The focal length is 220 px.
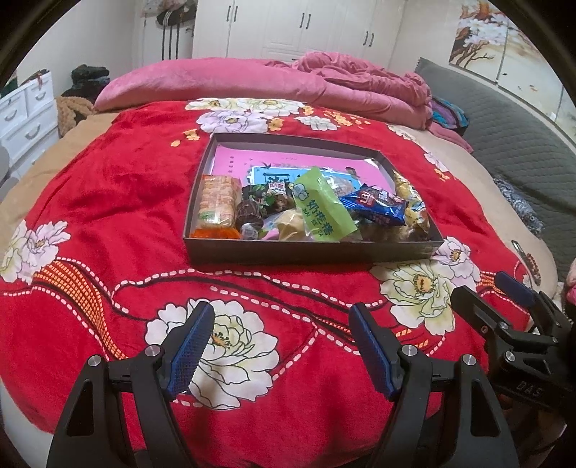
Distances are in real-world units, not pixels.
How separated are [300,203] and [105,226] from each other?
232 millimetres

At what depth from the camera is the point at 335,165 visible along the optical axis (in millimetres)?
354

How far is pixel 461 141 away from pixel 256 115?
149.6 cm

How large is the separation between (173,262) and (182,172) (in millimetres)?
148

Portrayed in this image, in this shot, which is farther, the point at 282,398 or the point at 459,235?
the point at 459,235

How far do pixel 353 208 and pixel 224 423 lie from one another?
0.22 metres

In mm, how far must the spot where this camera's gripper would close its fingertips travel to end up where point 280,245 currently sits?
73

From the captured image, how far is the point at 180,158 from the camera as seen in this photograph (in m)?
0.30

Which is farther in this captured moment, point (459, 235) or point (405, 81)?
point (405, 81)

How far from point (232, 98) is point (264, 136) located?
302 millimetres

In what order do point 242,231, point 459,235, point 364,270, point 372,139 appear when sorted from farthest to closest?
point 372,139 > point 459,235 > point 364,270 > point 242,231

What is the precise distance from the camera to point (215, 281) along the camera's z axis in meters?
0.19

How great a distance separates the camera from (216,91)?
50.5cm

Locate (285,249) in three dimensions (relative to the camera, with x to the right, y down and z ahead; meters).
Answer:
(0.001, 0.002, 0.198)

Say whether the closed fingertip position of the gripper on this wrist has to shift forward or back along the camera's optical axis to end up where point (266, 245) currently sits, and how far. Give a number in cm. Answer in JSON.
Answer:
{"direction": "forward", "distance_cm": 6.1}

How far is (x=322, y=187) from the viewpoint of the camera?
20.8cm

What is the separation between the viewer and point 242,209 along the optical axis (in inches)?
8.18

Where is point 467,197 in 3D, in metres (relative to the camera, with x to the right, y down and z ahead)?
(0.436, -0.118, 0.384)

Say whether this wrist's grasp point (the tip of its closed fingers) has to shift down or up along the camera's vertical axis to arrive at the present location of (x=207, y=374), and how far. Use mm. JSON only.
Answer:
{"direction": "down", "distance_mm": 57}

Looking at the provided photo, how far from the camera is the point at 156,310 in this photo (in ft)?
0.50

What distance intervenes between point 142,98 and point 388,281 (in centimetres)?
79.3

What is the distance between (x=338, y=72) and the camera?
66.6 cm

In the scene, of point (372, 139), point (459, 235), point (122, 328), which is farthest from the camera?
point (372, 139)

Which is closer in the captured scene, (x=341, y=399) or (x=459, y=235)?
(x=341, y=399)

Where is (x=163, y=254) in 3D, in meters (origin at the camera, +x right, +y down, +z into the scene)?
(-0.114, 0.007, 0.190)

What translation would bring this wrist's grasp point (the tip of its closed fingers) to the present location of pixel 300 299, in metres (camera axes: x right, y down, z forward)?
(0.015, 0.011, 0.062)

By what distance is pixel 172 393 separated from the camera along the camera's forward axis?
0.189 ft
